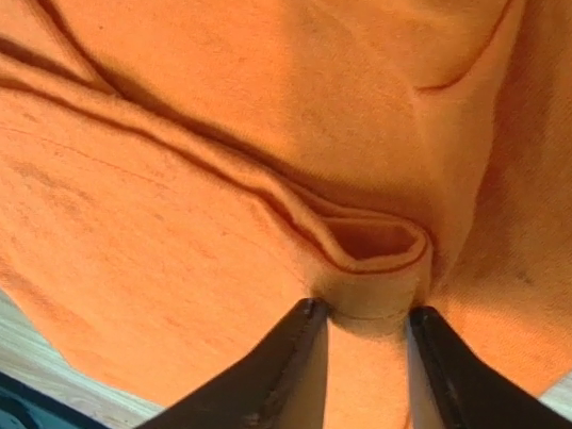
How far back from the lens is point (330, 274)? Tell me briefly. The distance between the lens and point (330, 274) is 140 mm.
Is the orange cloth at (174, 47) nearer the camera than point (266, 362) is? No
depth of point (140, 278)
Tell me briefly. Seen from the camera, point (140, 278) lies at a depth of 198 mm.
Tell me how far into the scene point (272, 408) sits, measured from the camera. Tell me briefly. In camera coordinates, point (272, 408) has a depth of 88 mm.
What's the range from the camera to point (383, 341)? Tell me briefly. The camera is separated from point (383, 341) by 156 mm.
